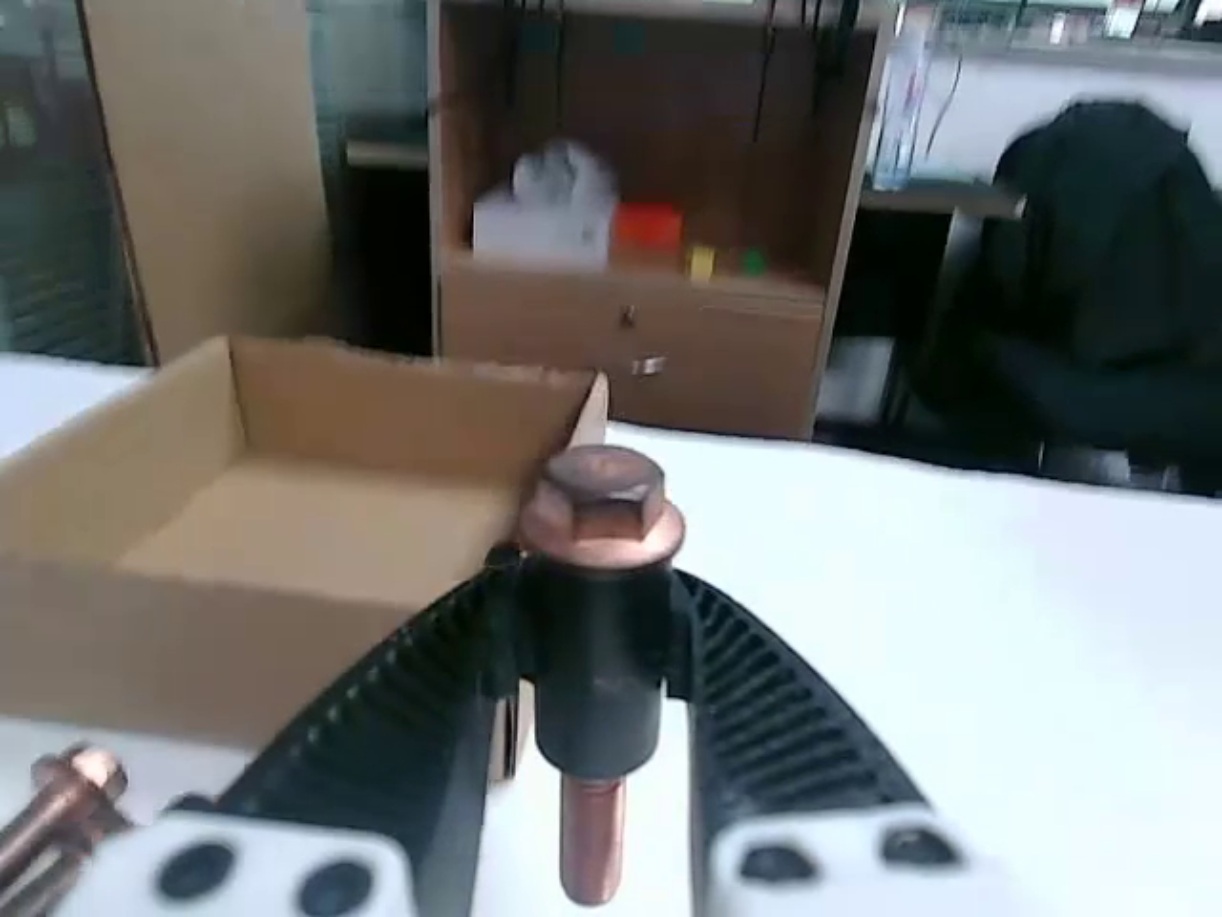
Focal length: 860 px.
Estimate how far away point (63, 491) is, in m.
0.254
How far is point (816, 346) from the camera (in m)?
1.118
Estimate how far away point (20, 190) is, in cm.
106.1
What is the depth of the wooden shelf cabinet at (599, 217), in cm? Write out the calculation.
Actual size ≈ 55.3 cm
Edges: (431, 209), (851, 230)
Size in the image = √((851 − 431)² + (230 − 209)²) = 421 px
Distance from the camera = focal length × actual size / size in the image = 860 × 55.3 / 421 = 113.0 cm
